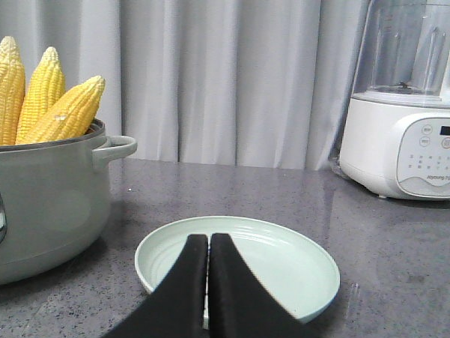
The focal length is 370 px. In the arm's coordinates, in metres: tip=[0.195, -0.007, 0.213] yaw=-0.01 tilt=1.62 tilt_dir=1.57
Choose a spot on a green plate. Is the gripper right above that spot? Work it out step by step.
Green plate: at (270, 262)
Going straight down, the gripper lands: below the picture
Error right in the picture ≈ 0.075 m
Error up in the picture ≈ 0.245 m
Picture right, in the arm's axes = (cos(yaw), sin(yaw)) = (cos(-0.01), sin(-0.01)) = (1.000, -0.010)
Picture up, in the arm's axes = (-sin(yaw), cos(yaw)) = (0.010, 1.000)
Move = error right × picture right + error up × picture up = 0.075 × (1.000, -0.010) + 0.245 × (0.010, 1.000) = (0.077, 0.244) m
New position = tip + move = (0.195, -0.007) + (0.077, 0.244) = (0.272, 0.237) m
Distance to move = √(0.077² + 0.244²) = 0.256 m
Lined up (within 0.02 m)? 0.256 ≥ 0.02, so no
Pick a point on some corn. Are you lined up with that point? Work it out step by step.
Corn: at (42, 98)
Going straight down, the gripper lands: below the picture
Error right in the picture ≈ -0.201 m
Error up in the picture ≈ 0.349 m
Picture right, in the arm's axes = (cos(yaw), sin(yaw)) = (cos(-0.01), sin(-0.01)) = (1.000, -0.010)
Picture up, in the arm's axes = (-sin(yaw), cos(yaw)) = (0.010, 1.000)
Move = error right × picture right + error up × picture up = -0.201 × (1.000, -0.010) + 0.349 × (0.010, 1.000) = (-0.198, 0.351) m
New position = tip + move = (0.195, -0.007) + (-0.198, 0.351) = (-0.003, 0.344) m
Distance to move = √((-0.198)² + 0.351²) = 0.403 m
Lined up (within 0.02 m)? 0.403 ≥ 0.02, so no
